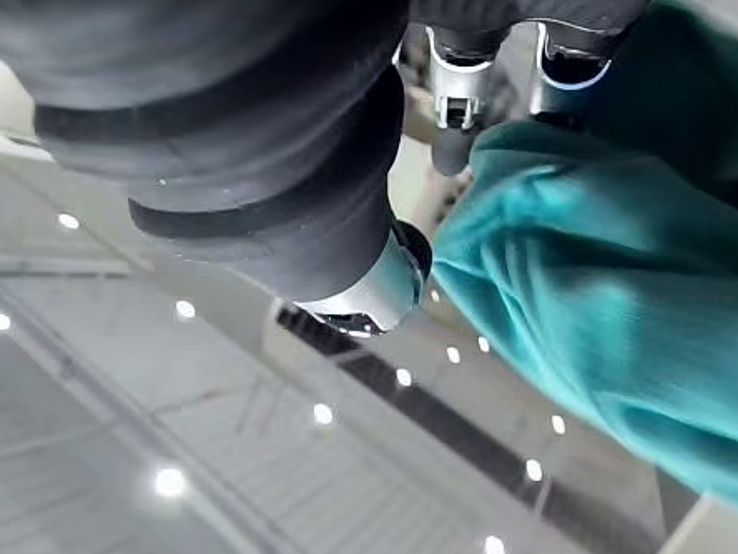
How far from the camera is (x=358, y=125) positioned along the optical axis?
0.202 ft

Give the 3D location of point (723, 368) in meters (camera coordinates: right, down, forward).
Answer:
(0.054, 0.014, 0.074)

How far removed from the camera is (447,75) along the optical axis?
0.145 meters

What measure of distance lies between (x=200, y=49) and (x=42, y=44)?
0.54 inches

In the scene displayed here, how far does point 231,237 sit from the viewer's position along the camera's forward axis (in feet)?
0.213

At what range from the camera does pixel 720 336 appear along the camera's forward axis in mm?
74

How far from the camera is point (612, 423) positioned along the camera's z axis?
0.093m

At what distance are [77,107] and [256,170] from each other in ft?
0.060

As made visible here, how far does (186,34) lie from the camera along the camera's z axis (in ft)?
0.140

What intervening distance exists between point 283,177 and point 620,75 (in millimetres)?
109

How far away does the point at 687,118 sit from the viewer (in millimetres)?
124

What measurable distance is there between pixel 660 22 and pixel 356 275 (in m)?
0.105

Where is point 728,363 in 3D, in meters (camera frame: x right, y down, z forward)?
(0.054, 0.013, 0.074)

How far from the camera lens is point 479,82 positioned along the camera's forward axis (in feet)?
0.464

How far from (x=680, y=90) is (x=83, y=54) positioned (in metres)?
0.132

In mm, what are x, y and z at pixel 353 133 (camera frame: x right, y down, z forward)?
(-2, -17, 62)

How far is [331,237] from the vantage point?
7.7 centimetres
